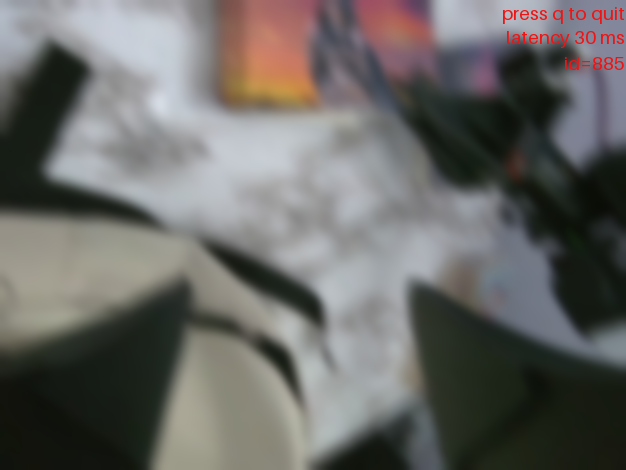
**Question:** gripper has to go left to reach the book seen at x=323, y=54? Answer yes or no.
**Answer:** no

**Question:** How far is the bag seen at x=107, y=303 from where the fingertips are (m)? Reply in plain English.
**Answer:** Straight-line range from the fingertips to the bag seen at x=107, y=303: 0.144 meters.

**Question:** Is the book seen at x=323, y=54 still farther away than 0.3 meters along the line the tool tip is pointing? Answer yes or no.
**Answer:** no

